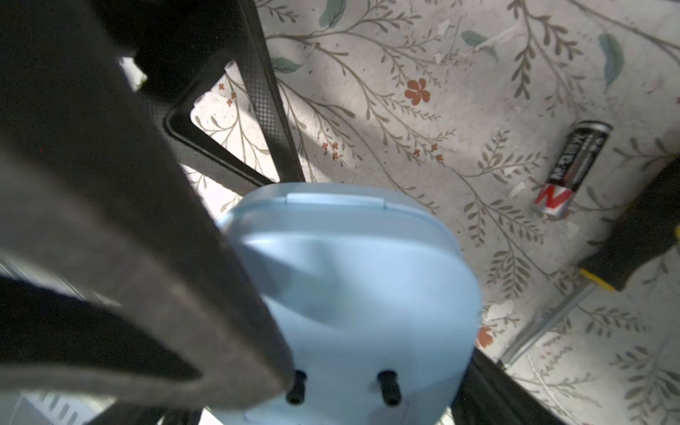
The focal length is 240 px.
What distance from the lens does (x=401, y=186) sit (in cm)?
14.4

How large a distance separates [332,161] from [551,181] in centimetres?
11.8

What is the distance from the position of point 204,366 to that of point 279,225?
32 mm

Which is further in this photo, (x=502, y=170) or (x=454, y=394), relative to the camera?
(x=502, y=170)

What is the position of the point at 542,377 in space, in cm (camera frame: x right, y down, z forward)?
(13.0, 9.6, 14.5)

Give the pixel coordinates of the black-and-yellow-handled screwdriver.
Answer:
[632, 236]

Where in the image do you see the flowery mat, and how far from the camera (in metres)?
(460,91), 0.134 metres

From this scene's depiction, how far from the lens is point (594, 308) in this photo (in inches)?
5.39

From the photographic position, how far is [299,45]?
5.61 inches

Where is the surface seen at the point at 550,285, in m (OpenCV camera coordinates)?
(0.129, 0.042, 0.139)

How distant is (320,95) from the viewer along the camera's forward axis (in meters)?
0.144

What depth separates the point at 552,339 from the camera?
14.2cm

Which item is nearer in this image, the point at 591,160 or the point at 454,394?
the point at 454,394

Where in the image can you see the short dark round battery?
(574, 168)

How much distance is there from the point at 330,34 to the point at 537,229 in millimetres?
159

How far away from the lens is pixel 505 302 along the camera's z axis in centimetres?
14.3

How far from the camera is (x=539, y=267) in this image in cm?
13.8

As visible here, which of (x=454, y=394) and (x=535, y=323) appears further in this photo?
(x=535, y=323)

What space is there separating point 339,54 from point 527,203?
0.441 ft

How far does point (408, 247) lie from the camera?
0.062m
